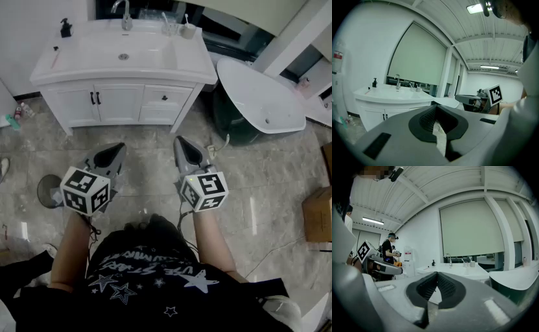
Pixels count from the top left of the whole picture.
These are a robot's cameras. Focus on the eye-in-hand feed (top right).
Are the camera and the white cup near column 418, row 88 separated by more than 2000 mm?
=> No
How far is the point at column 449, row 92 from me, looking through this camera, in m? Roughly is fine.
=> About 2.60 m from the camera.
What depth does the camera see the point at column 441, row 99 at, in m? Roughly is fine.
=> 1.50 m from the camera.
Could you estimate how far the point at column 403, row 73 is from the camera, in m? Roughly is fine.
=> Depth: 0.97 m.
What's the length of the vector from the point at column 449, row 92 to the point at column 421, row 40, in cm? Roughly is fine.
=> roughly 259 cm
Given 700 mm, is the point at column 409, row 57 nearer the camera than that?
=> No
